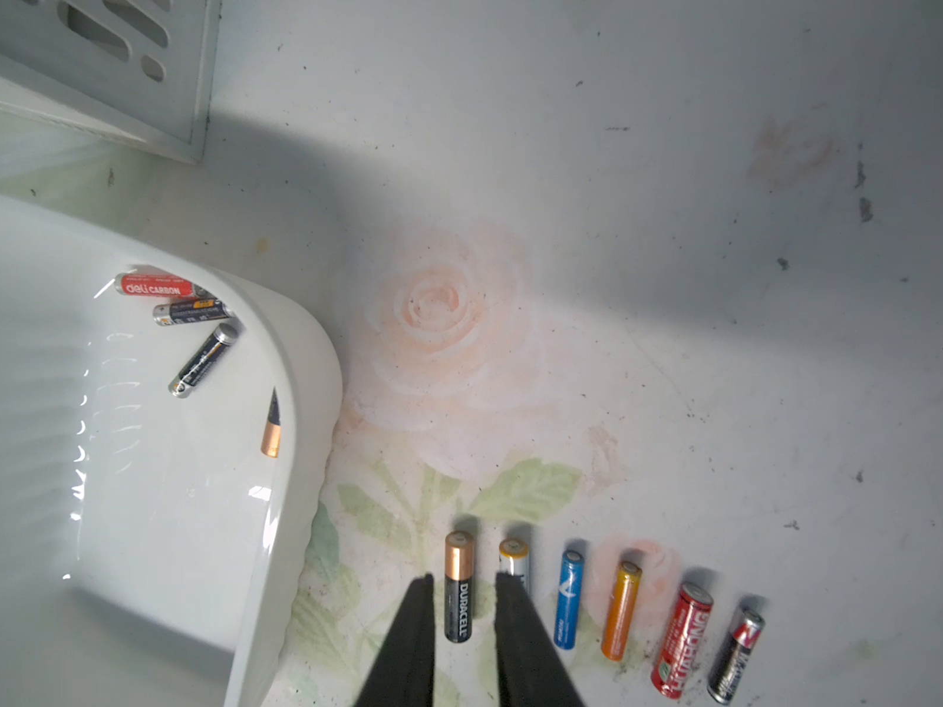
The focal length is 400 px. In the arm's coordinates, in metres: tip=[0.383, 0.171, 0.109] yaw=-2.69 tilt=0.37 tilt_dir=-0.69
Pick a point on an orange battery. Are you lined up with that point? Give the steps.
Orange battery: at (616, 631)
Where the gripper would land: (485, 449)
Gap right in the image ≈ 0.063 m
Gap up in the image ≈ -0.076 m
Image right, in the arm's axes = (cos(yaw), sin(yaw)) = (cos(-2.69), sin(-2.69)) = (-0.900, -0.436)
Image up, in the arm's axes = (-sin(yaw), cos(yaw)) = (0.436, -0.900)
Move = gap right * image right + gap up * image up = 0.063 * (-0.900, -0.436) + (-0.076) * (0.436, -0.900) = (-0.090, 0.041) m
Target = tip + move = (0.383, 0.171) + (-0.090, 0.041) = (0.293, 0.212) m
Distance to move = sqrt((-0.090)^2 + 0.041^2) = 0.099 m
Lined up (within 0.02 m)? 0.099 >= 0.02, so no
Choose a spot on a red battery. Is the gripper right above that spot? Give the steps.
Red battery: at (145, 286)
Where the gripper would land: (485, 449)
Gap right in the image ≈ -0.166 m
Gap up in the image ≈ 0.070 m
Image right, in the arm's axes = (cos(yaw), sin(yaw)) = (cos(-2.69), sin(-2.69)) = (-0.900, -0.436)
Image up, in the arm's axes = (-sin(yaw), cos(yaw)) = (0.436, -0.900)
Move = gap right * image right + gap up * image up = -0.166 * (-0.900, -0.436) + 0.070 * (0.436, -0.900) = (0.180, 0.009) m
Target = tip + move = (0.383, 0.171) + (0.180, 0.009) = (0.563, 0.180) m
Distance to move = sqrt(0.180^2 + 0.009^2) = 0.180 m
Lined up (within 0.02 m)? 0.180 >= 0.02, so no
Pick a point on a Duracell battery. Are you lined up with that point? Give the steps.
Duracell battery: at (459, 541)
Where the gripper would land: (485, 449)
Gap right in the image ≈ -0.011 m
Gap up in the image ≈ -0.040 m
Image right, in the arm's axes = (cos(yaw), sin(yaw)) = (cos(-2.69), sin(-2.69)) = (-0.900, -0.436)
Image up, in the arm's axes = (-sin(yaw), cos(yaw)) = (0.436, -0.900)
Move = gap right * image right + gap up * image up = -0.011 * (-0.900, -0.436) + (-0.040) * (0.436, -0.900) = (-0.008, 0.041) m
Target = tip + move = (0.383, 0.171) + (-0.008, 0.041) = (0.375, 0.212) m
Distance to move = sqrt((-0.008)^2 + 0.041^2) = 0.042 m
Lined up (within 0.02 m)? 0.042 >= 0.02, so no
